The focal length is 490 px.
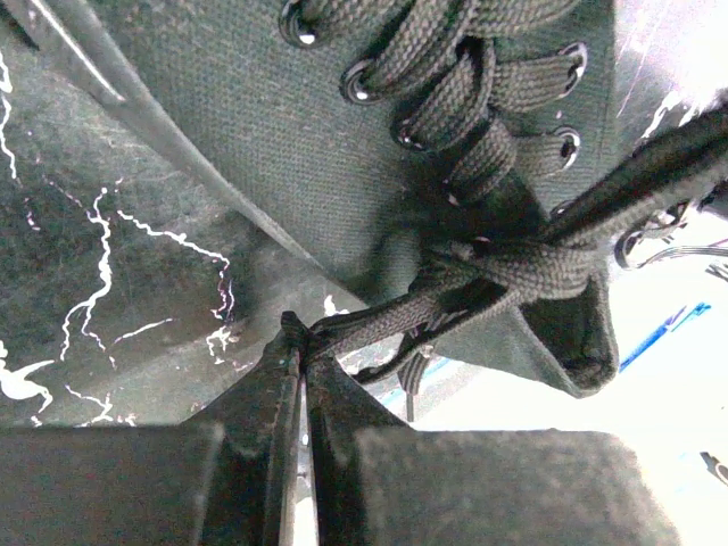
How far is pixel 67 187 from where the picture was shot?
9.3 centimetres

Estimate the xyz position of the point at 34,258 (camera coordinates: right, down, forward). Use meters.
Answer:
(-0.070, -0.003, 0.098)

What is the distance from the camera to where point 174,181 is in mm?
109

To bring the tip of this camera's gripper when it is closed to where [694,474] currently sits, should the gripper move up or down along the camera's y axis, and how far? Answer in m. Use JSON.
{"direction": "down", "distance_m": 0.909}

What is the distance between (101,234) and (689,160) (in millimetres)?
110

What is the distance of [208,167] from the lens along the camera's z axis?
0.082 meters

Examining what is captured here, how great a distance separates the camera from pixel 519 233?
0.119 m

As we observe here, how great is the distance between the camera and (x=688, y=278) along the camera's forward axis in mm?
655

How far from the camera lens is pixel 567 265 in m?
0.104

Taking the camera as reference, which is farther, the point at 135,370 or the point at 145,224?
the point at 135,370

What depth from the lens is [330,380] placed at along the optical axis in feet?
0.327

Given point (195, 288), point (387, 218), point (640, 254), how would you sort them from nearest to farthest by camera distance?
point (387, 218) < point (195, 288) < point (640, 254)

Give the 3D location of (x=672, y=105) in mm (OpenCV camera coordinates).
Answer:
(158, -86, 271)

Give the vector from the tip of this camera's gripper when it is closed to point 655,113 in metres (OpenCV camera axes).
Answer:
(0.165, -0.100, 0.115)

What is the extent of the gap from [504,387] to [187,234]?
0.349m

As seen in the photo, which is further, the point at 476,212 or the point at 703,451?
the point at 703,451

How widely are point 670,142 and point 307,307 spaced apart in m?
0.118

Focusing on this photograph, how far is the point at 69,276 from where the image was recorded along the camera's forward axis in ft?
0.346

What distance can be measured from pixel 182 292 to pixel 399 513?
11.4 cm

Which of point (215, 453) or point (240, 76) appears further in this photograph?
point (240, 76)

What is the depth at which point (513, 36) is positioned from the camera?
8.1 cm

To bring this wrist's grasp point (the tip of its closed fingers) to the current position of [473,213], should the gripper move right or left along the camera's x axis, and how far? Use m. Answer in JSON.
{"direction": "right", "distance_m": 0.043}

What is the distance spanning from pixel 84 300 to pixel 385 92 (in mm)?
85

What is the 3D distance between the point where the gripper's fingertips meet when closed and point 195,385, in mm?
43

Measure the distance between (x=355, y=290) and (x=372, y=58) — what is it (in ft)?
0.204

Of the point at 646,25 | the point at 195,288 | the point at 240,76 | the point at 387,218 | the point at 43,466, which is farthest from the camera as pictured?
the point at 646,25

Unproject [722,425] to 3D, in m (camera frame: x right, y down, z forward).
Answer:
(1.689, 0.726, 2.500)
